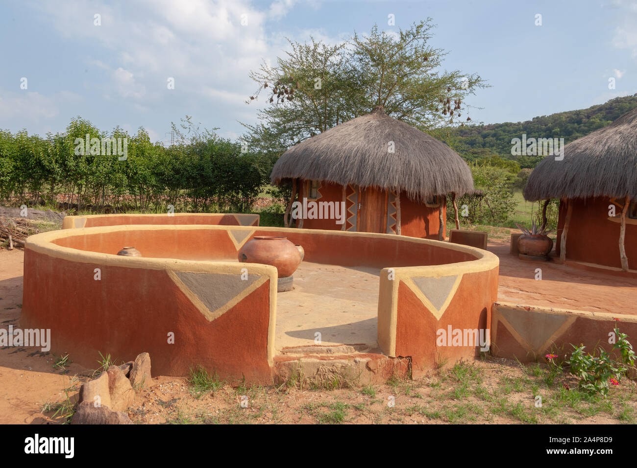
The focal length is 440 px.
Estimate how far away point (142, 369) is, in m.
3.17
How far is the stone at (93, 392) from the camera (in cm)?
274.8
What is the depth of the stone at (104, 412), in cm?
258.2
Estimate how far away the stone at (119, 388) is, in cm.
290.4
